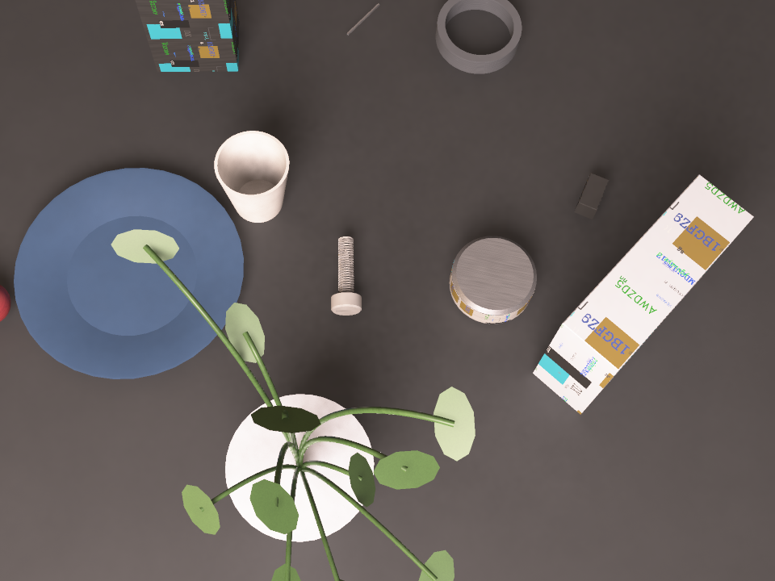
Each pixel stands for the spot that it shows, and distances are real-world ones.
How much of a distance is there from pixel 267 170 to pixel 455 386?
29.4 cm

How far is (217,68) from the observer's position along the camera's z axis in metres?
1.144

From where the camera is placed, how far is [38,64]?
1146mm

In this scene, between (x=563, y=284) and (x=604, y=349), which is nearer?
(x=604, y=349)

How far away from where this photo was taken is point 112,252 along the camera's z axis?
106.7 cm

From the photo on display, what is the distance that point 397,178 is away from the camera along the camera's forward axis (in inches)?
43.79

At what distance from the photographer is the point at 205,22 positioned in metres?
1.064

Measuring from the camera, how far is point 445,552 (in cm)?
75.8

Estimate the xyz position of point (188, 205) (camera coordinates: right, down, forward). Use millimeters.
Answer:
(-205, -88, 1079)

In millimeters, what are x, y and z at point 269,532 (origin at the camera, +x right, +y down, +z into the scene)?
(-98, 200, 868)

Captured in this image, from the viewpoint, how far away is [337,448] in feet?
2.934

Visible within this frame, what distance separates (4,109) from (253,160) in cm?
28.5

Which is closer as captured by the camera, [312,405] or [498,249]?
[312,405]

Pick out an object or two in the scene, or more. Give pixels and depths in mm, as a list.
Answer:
- bolt (345, 277): 1047 mm

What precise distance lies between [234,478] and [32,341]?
0.290m

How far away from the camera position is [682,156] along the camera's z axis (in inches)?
44.64

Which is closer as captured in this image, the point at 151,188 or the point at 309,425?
the point at 309,425

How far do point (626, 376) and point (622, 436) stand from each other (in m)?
0.061
